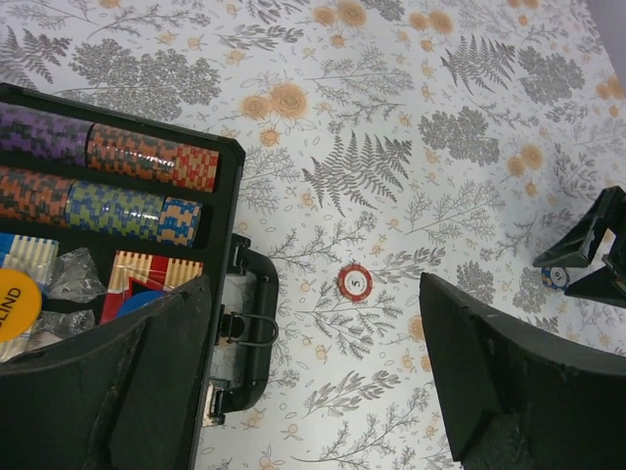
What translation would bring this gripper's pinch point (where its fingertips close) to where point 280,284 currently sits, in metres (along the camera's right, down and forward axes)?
(-0.037, 0.030, 0.243)

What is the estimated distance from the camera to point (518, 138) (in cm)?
55.7

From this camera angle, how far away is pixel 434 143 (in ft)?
1.647

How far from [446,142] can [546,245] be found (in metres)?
0.199

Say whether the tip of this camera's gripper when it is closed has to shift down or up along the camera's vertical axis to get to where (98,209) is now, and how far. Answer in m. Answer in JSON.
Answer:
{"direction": "up", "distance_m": 0.040}

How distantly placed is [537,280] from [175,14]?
55.1 centimetres

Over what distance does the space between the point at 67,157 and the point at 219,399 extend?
22.6 centimetres

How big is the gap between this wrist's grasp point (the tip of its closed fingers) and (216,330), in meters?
0.190

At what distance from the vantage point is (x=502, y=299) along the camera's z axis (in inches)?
18.83

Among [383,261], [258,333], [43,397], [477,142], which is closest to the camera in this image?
[43,397]

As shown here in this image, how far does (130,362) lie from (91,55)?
0.410 m

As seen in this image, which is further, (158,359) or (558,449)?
(158,359)

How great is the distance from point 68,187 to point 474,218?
442 millimetres

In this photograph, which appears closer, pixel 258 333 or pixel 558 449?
pixel 558 449

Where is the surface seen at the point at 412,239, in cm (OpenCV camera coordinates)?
(11.1, 0.4, 45.6)

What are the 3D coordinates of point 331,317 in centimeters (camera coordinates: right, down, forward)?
(1.3, 8.5, 40.1)

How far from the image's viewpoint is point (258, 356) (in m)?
0.346

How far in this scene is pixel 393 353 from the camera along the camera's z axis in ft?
1.359

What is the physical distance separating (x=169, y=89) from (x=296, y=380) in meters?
0.327

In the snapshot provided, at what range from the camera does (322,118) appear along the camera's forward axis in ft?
1.491

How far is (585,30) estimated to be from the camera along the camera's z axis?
68.0 cm

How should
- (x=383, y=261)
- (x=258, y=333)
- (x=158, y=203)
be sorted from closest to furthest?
(x=158, y=203) → (x=258, y=333) → (x=383, y=261)

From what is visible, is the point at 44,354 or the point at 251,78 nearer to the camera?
the point at 44,354

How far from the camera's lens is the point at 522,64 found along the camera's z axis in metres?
0.601

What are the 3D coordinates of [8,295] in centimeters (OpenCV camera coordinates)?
(-20.7, 3.9, 25.3)

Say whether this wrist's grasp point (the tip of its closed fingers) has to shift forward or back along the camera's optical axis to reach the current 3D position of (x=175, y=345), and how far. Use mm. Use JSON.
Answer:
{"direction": "back", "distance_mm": 36}

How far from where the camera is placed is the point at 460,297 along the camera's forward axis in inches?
4.60
